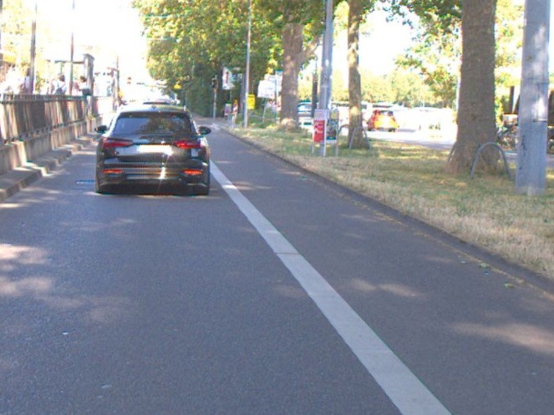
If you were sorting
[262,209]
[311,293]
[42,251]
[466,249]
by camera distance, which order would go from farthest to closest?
[262,209]
[466,249]
[42,251]
[311,293]

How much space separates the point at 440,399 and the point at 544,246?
23.0 ft

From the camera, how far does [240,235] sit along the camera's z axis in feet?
50.1

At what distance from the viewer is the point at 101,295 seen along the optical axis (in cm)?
1039

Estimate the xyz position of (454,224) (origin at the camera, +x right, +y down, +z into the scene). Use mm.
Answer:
(2009, 174, 15505)

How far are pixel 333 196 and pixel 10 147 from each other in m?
6.85

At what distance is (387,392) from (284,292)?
3.60 metres

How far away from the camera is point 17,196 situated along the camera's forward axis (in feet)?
66.4

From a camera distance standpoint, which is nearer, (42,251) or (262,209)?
(42,251)

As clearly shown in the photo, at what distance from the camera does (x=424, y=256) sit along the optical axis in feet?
44.3

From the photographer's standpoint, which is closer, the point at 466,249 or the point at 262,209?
the point at 466,249

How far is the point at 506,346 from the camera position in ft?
28.4

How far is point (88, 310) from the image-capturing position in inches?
378

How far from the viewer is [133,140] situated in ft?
68.3

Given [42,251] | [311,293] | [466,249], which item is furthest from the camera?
[466,249]

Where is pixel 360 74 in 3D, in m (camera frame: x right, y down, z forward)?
(2.68, -4.10, 43.61)

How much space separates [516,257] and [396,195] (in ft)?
24.2

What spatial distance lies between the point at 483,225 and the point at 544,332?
6.54 metres

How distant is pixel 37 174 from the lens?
25560mm

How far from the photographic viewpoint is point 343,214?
1867 cm

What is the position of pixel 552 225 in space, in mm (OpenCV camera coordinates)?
(3165, 191, 15851)

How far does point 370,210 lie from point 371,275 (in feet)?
24.0
